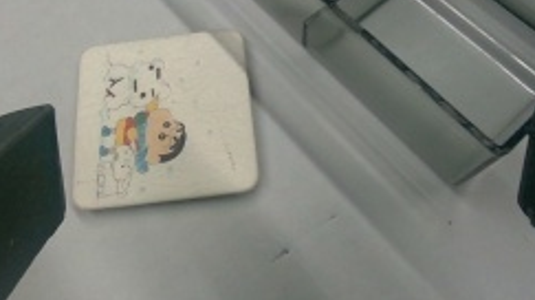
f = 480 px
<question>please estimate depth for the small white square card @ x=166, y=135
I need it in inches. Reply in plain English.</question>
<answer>The depth of the small white square card @ x=166, y=135 is 6.0 in.</answer>
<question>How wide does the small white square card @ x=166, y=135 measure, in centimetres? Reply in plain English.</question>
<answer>The small white square card @ x=166, y=135 is approximately 5.7 cm in width.</answer>
